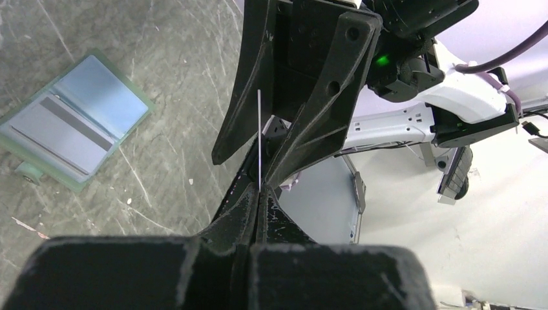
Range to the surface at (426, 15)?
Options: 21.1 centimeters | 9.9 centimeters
21.1 centimeters
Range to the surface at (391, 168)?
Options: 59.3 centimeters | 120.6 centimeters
120.6 centimeters
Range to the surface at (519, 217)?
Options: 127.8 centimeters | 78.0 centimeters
127.8 centimeters
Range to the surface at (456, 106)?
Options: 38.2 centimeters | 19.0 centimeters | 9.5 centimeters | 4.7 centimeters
38.2 centimeters
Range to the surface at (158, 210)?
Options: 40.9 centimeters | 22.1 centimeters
40.9 centimeters
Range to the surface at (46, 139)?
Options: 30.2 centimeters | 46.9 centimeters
30.2 centimeters
